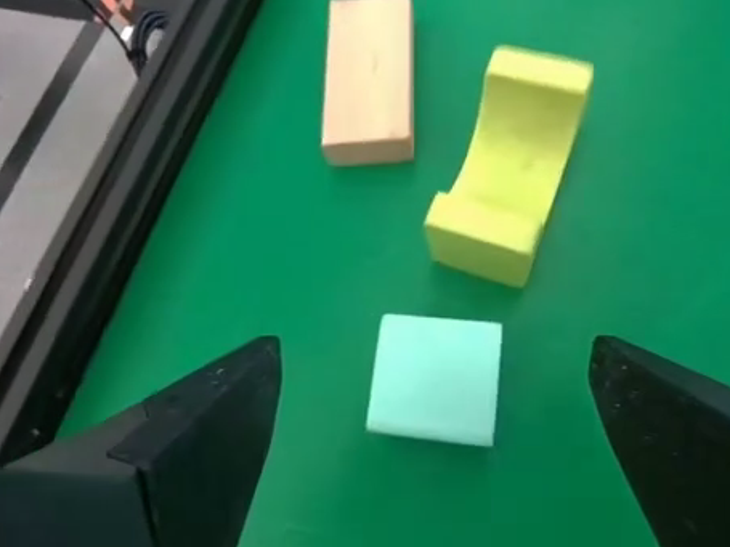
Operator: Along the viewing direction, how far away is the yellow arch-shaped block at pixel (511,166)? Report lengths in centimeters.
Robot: 14.9cm, roughly.
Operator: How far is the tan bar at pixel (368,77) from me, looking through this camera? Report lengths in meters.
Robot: About 0.175m.
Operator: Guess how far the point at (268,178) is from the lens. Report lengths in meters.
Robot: It's about 0.189m away.
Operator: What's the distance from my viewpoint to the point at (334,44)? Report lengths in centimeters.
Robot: Close to 18.2cm.
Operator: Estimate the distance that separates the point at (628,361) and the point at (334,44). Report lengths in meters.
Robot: Looks like 0.143m.
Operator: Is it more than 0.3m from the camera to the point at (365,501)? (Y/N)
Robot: N
